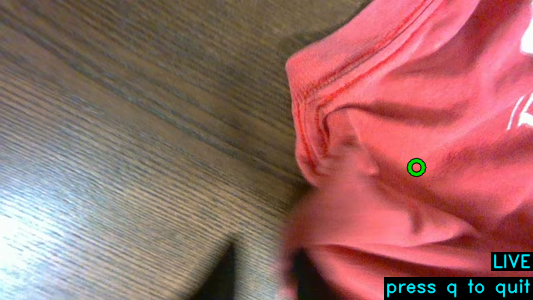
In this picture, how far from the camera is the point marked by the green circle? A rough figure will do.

Its depth is about 5 inches.

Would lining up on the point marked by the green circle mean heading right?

yes

